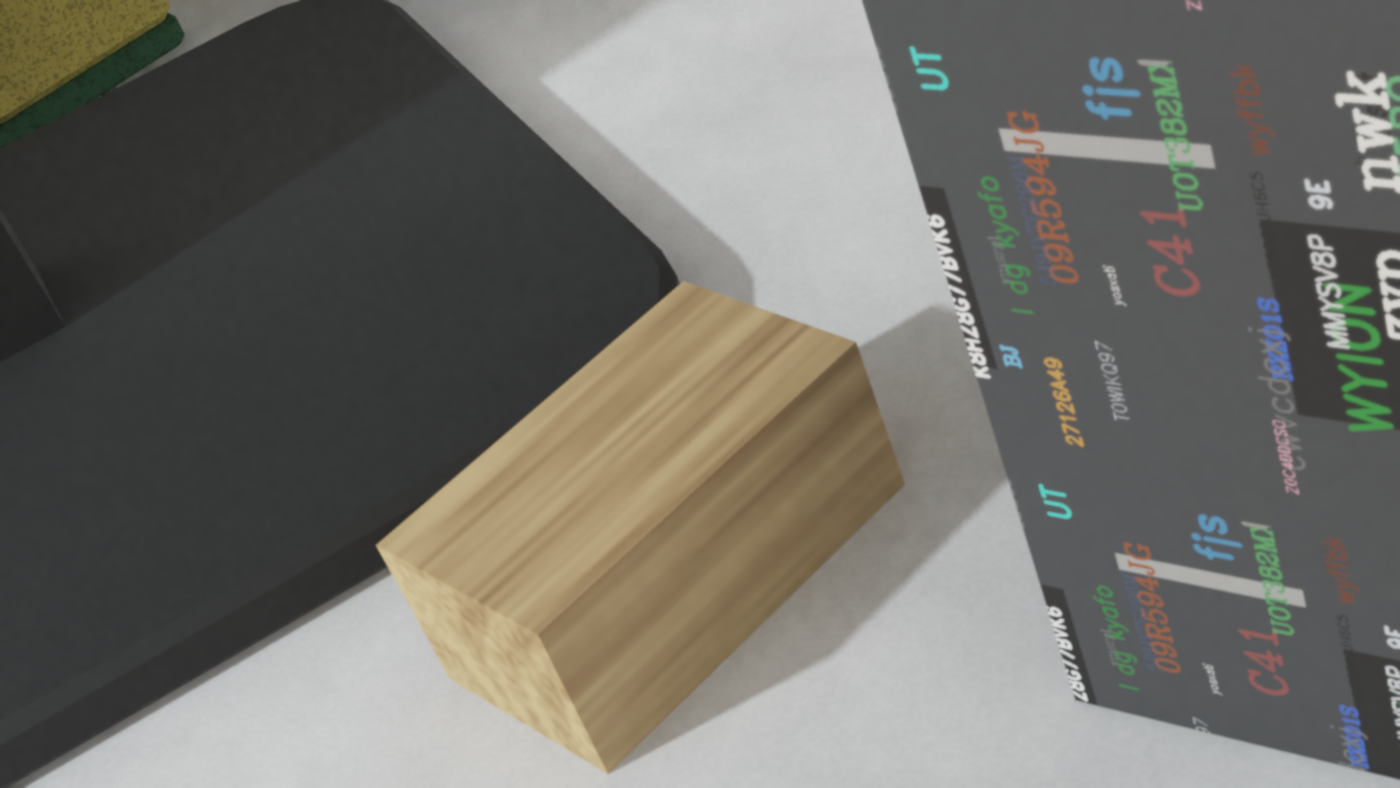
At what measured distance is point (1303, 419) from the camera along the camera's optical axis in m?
0.20

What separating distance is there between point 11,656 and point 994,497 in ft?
0.44

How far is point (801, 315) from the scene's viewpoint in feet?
1.06

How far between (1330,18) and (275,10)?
0.30 meters

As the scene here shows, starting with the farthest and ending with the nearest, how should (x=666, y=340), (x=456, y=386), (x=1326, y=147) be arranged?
(x=456, y=386) → (x=666, y=340) → (x=1326, y=147)

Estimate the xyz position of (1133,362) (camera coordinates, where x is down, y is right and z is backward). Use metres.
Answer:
(-0.003, 0.040, -0.208)

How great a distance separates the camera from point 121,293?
370 mm

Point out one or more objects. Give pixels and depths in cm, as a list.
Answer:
- block (646, 519): 26.0 cm

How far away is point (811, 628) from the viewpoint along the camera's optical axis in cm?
27.3

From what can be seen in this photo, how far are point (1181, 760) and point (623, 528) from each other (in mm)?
68

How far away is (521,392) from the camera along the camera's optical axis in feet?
1.03

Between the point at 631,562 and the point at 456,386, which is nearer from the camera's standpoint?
the point at 631,562

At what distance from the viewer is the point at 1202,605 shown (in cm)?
22.6

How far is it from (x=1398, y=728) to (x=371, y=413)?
0.15m

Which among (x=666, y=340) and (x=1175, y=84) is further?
(x=666, y=340)

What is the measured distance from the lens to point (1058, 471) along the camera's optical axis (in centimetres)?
22.4

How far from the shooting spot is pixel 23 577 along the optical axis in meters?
0.32

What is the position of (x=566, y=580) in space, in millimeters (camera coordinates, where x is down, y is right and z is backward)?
(21, -15, -256)
